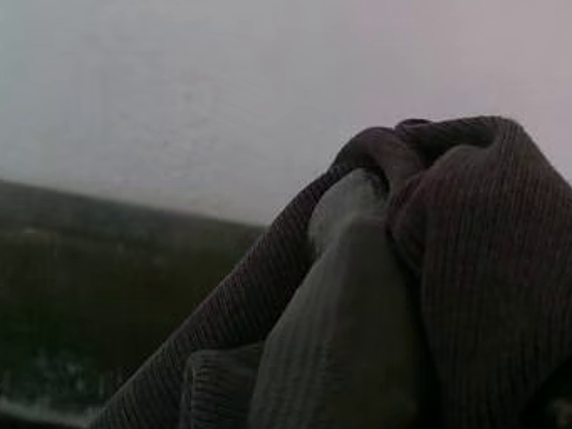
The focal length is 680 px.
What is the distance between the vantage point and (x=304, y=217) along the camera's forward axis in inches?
4.35

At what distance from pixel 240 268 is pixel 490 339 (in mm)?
55

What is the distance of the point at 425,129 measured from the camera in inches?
4.16

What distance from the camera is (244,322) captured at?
100 mm

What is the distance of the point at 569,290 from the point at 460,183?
0.016 m

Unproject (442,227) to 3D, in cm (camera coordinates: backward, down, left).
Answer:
(-6.6, 0.1, -1.5)

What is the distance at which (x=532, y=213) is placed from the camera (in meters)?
0.064

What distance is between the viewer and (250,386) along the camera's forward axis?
2.83 inches

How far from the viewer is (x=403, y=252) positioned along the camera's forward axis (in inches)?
2.74

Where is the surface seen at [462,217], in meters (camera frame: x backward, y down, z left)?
(-0.066, 0.000, -0.017)

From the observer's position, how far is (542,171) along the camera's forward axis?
0.223ft

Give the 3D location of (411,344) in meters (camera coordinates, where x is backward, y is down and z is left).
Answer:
(-0.062, 0.012, -0.011)

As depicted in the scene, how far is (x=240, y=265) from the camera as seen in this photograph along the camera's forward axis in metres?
0.109

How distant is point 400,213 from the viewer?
0.073m
